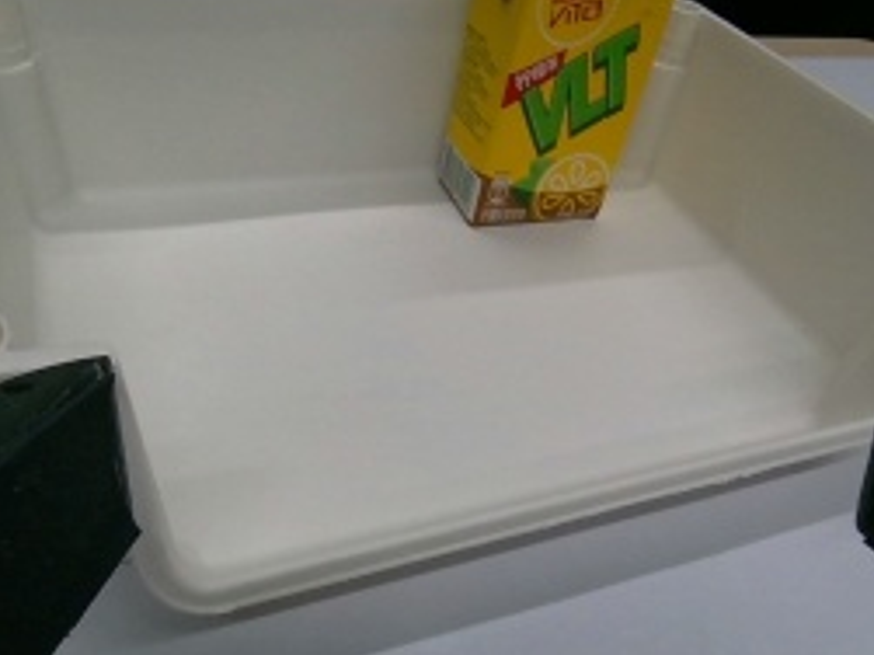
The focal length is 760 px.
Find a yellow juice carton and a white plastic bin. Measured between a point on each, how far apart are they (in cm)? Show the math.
Yellow juice carton: at (565, 26), depth ≈ 27.2 cm
White plastic bin: at (423, 384), depth ≈ 25.2 cm
Difference across the image ≈ 13.9 cm
Depth difference = 27.2 - 25.2 = 2.0 cm
Total distance = √(difference across the image² + depth difference²) = √(13.9² + 2.0²) = 14.0 cm
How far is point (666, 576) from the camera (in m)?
0.215
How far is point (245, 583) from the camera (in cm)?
16.6
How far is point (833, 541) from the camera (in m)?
0.235
